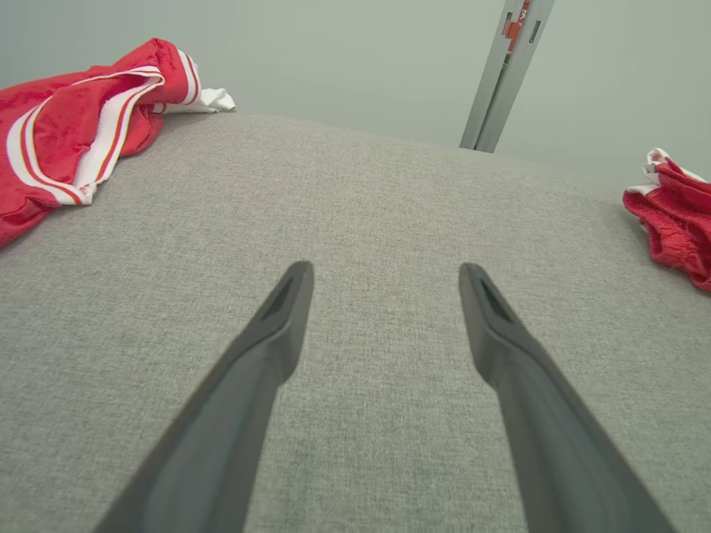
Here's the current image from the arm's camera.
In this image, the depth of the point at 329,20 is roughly 23.8 in.
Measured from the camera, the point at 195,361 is 6.9 in away.
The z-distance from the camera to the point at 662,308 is 9.4 in.
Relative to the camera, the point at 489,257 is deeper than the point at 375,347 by 2.4 in.
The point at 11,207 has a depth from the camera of 8.5 in.
